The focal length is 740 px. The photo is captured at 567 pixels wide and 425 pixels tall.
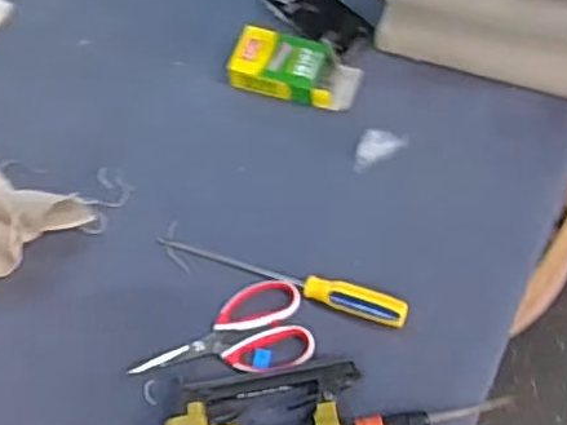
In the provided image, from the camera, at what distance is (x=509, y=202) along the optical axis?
2.791ft

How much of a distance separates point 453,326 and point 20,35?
65.5 centimetres

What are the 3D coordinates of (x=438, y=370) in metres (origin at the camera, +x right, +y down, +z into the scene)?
(0.167, 0.170, 0.773)

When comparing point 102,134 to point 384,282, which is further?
point 102,134

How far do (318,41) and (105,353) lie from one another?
1.516ft

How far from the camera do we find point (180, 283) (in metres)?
0.850

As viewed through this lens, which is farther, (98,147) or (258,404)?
(98,147)

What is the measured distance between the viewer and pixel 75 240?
87.9cm

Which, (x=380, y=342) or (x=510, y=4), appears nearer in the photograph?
(x=380, y=342)

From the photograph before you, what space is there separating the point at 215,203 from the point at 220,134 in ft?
0.299

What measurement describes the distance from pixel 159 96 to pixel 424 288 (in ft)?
1.364

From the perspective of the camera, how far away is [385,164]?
35.28 inches

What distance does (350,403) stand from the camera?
2.547 ft

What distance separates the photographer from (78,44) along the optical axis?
1008mm

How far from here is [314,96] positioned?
944mm

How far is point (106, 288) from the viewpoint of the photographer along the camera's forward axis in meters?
0.848

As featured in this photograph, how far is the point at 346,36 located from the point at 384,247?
1.000 ft

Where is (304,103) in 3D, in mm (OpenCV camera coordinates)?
(29, -137, 954)

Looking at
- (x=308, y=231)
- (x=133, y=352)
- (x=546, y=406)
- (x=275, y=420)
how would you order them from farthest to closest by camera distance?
(x=546, y=406), (x=308, y=231), (x=133, y=352), (x=275, y=420)

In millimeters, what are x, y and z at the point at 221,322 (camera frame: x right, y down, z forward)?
(-65, 119, 809)

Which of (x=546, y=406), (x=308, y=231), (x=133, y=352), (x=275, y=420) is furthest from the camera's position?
(x=546, y=406)

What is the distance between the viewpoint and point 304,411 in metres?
0.732

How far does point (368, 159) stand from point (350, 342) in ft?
0.775
